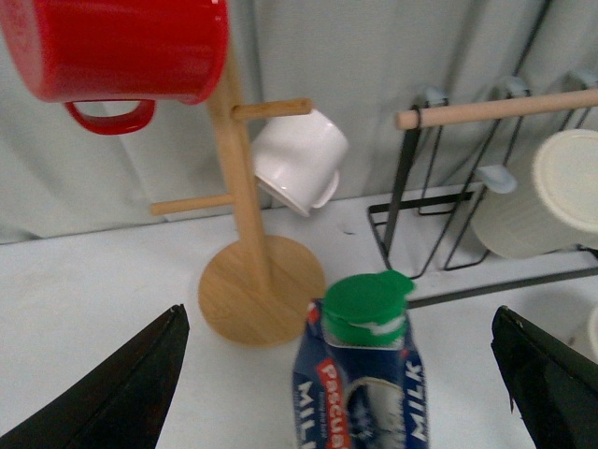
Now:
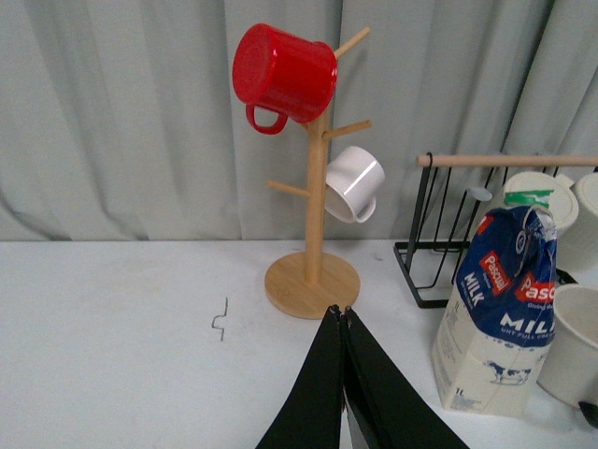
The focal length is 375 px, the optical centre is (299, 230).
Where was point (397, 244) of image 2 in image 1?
[372, 208]
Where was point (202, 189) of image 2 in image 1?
[84, 176]
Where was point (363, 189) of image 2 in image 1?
[316, 172]
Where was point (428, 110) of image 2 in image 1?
[412, 23]
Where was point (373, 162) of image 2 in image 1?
[328, 126]
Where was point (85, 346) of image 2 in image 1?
out of view
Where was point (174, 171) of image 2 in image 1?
[29, 160]
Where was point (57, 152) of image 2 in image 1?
out of view
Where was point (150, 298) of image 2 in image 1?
[46, 340]
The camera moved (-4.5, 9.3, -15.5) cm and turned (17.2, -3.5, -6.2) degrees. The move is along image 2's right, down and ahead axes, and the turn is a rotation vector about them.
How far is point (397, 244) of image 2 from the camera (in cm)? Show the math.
Match in image 1: (372, 208)
Lens distortion: small
Without the rotation = (372, 208) rotated by (-17.2, 3.5, 6.2) degrees = (395, 333)
Disparity in y = 333 - 244 = 89 px
Pixels from centre = 333 - 230 = 103 px
Depth = (focal length * move down - pixels from centre * move ahead) / disparity = (375 * 9.3 - 103 * (-15.5)) / 89 = (3487.5 - (-1596.5)) / 89 = 5084 / 89 = 57.1 cm
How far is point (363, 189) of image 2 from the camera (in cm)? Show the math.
Match in image 1: (316, 172)
Lens distortion: small
Without the rotation = (316, 172) rotated by (-17.2, 3.5, 6.2) degrees = (339, 289)
Disparity in y = 289 - 189 = 100 px
Pixels from centre = 289 - 230 = 59 px
Depth = (focal length * move down - pixels from centre * move ahead) / disparity = (375 * 9.3 - 59 * (-15.5)) / 100 = (3487.5 - (-914.5)) / 100 = 4402 / 100 = 44.0 cm
